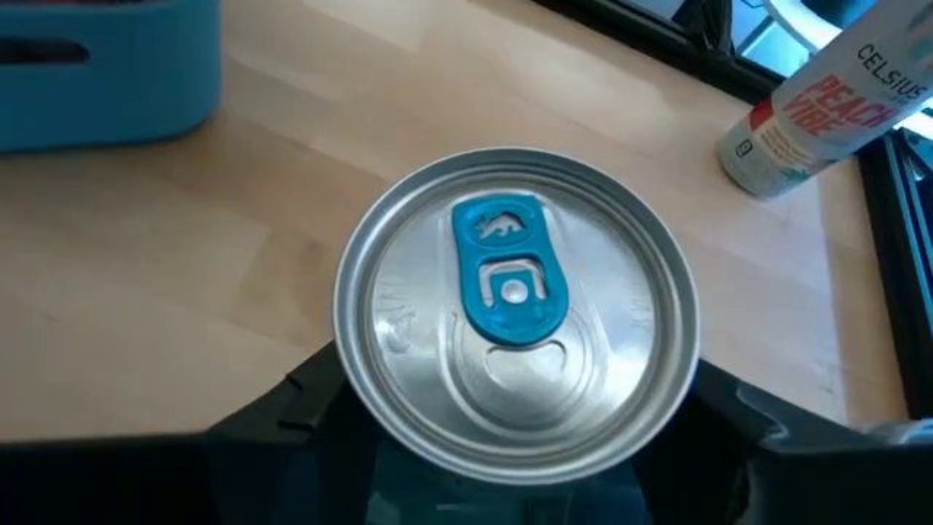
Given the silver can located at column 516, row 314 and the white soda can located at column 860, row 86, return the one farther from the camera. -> The white soda can.
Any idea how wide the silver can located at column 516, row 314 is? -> 2.3 inches.
